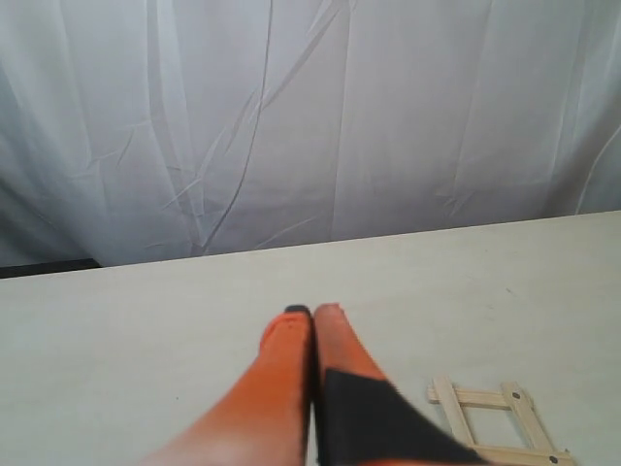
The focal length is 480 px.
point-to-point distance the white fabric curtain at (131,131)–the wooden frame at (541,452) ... 0.676 m
